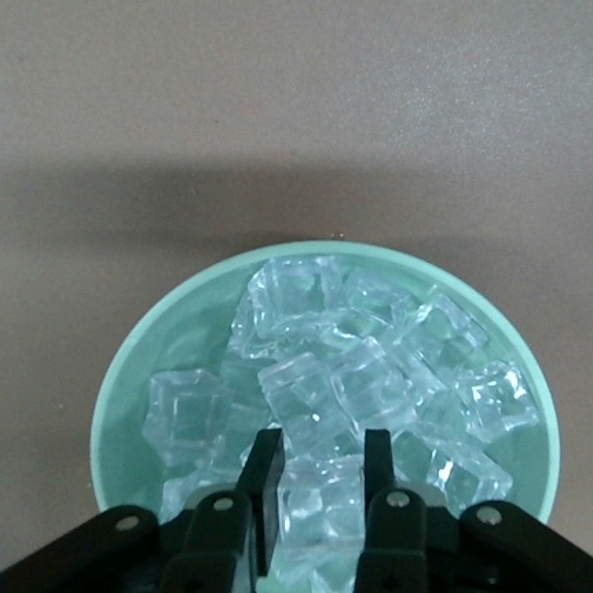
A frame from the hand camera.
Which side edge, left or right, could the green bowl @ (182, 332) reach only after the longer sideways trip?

right

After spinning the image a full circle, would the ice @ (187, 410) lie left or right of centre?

left

